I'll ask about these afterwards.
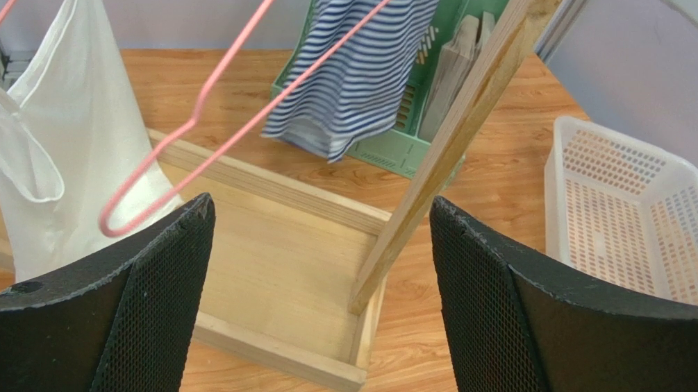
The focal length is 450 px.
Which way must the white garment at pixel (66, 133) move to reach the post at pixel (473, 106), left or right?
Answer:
right
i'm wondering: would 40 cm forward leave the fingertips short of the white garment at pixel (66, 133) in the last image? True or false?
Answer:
false
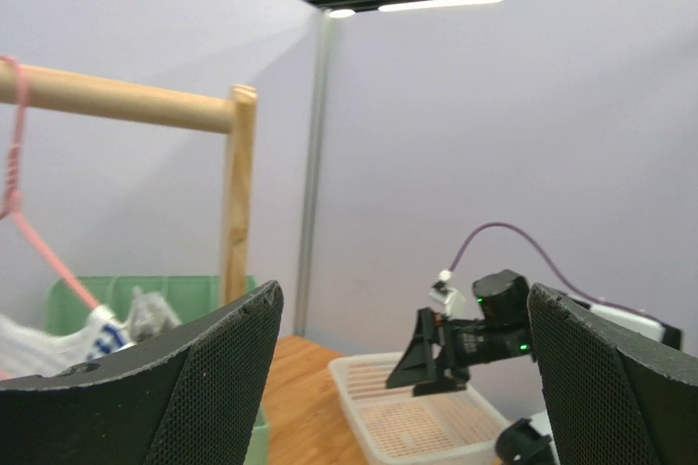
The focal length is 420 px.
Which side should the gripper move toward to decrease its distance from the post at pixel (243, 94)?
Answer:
left
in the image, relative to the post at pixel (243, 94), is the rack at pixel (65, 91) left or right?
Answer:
left
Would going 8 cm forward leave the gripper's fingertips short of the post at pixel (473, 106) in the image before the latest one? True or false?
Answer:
true
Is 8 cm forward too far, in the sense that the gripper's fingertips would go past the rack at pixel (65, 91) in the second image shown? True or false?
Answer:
false
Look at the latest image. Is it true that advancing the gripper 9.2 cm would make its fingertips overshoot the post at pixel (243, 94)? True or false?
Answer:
false
